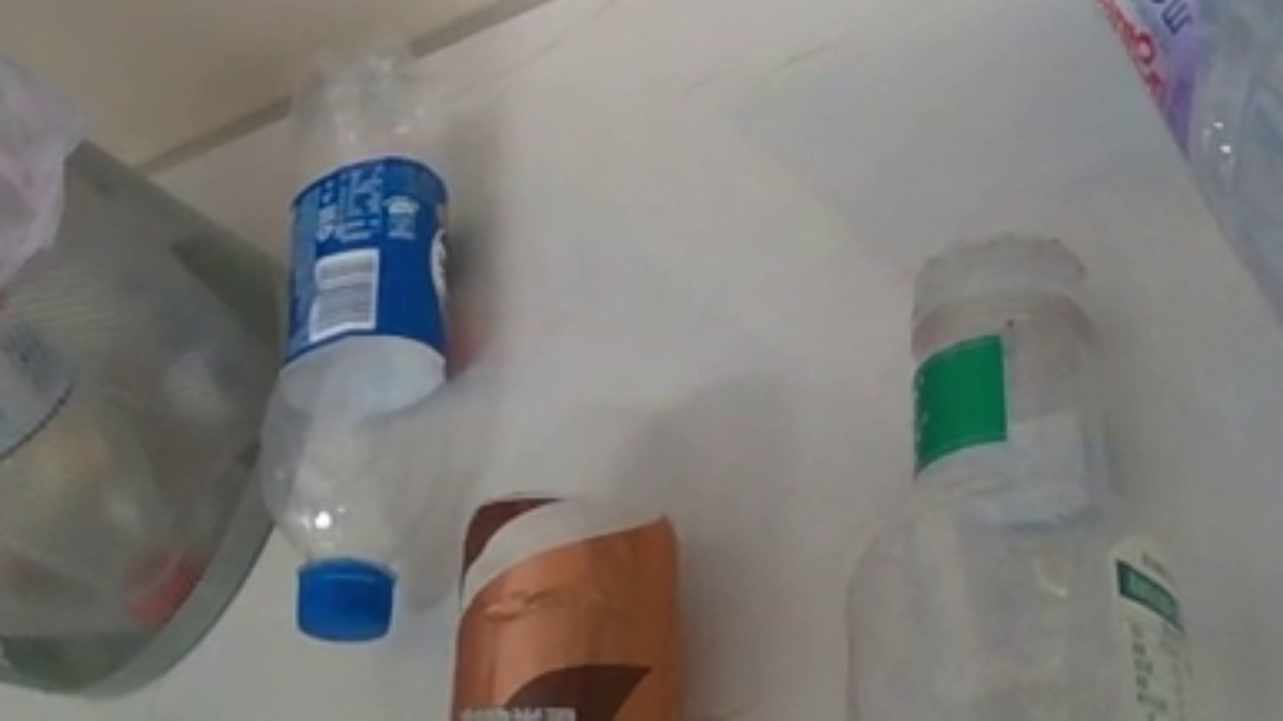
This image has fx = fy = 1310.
Operator: After turning the picture upside down, would the brown bottle at (x=566, y=669) end up nearer the top edge than the green-printed label at (x=965, y=377)?
Robot: yes
Operator: The white-capped bottle at (x=1018, y=616) is not as close as the brown bottle at (x=566, y=669) to which side edge of the photo, left or right?
Robot: left
Operator: With pixel x growing to the right, is the x of the white-capped bottle at (x=1018, y=616) minus the x of the brown bottle at (x=566, y=669) positive or negative?
Robot: positive
Operator: If the camera pans left, does the green-printed label at (x=965, y=377) leave the frame earlier or later than whatever is at the centre right now?
Robot: earlier
